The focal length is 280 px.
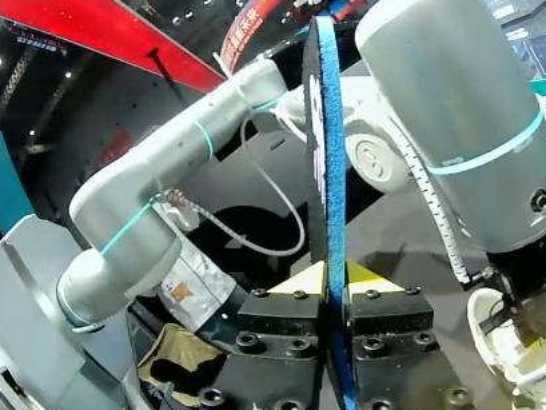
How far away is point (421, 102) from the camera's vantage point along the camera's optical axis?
0.424 ft

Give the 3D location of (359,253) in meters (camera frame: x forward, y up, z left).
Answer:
(0.815, -0.149, -0.254)

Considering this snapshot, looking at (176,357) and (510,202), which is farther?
(176,357)

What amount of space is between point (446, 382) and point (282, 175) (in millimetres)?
2722

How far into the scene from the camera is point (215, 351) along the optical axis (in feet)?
6.240

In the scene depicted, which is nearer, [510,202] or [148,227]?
[510,202]

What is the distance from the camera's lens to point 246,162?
274.9 cm

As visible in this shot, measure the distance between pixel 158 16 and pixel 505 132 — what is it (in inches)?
269.01

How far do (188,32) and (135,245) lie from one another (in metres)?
6.857

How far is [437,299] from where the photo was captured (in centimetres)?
45.4

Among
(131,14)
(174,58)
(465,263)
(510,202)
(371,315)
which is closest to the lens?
(371,315)

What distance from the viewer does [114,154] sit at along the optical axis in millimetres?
6053

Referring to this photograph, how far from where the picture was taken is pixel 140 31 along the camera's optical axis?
4843 mm

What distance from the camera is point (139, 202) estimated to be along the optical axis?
0.422 meters

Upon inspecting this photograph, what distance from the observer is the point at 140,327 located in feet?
6.702

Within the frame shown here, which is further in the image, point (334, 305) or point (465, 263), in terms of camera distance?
point (465, 263)

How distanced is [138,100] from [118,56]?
50.55 inches

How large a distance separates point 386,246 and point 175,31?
22.324ft

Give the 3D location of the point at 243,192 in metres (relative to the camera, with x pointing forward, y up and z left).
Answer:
(2.850, 0.117, 0.297)

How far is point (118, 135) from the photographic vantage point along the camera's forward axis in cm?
599.6

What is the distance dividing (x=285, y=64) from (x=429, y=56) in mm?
2775

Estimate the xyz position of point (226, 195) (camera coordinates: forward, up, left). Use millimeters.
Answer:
(2873, 87, 479)

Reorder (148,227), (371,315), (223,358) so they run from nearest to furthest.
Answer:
(371,315)
(148,227)
(223,358)
